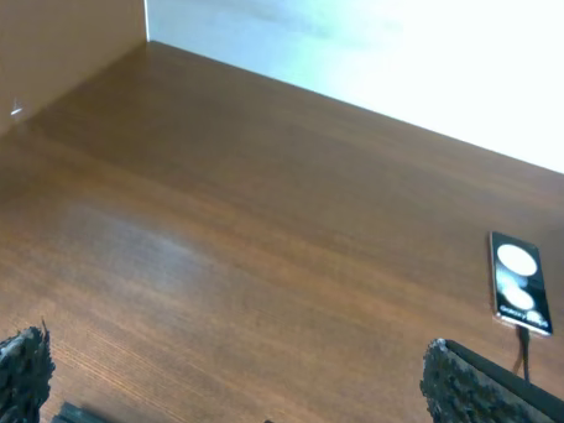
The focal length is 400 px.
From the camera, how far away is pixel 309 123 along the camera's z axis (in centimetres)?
79.3

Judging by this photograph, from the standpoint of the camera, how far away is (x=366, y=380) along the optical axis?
451 millimetres

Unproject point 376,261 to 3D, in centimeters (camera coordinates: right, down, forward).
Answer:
(13.1, 7.1, 57.8)

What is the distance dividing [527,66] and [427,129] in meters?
0.197

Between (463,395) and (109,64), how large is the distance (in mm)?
888

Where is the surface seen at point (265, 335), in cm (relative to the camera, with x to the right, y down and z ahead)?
(-2.0, 14.3, 46.0)

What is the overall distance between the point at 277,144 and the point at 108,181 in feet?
0.985

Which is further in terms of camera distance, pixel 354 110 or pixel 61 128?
pixel 354 110

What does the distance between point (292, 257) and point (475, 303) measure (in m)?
0.254

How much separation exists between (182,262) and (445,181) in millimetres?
500

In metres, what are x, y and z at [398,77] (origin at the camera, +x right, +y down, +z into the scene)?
(0.228, -0.264, 0.816)

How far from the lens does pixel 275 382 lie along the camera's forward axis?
1.395 feet

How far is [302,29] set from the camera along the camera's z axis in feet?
2.648

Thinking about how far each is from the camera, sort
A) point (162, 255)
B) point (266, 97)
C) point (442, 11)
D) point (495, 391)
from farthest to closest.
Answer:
point (266, 97), point (442, 11), point (162, 255), point (495, 391)

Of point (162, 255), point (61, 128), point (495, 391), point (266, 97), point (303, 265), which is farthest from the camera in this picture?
point (266, 97)

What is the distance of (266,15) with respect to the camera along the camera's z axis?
81.0 centimetres

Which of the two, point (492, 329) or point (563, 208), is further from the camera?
point (563, 208)

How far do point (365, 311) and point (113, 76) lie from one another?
64.9 cm

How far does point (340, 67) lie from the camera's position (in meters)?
0.835

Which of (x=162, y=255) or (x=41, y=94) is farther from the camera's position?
(x=41, y=94)

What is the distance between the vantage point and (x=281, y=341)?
0.460 metres

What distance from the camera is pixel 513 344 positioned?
52.8cm

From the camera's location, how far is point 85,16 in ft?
2.291
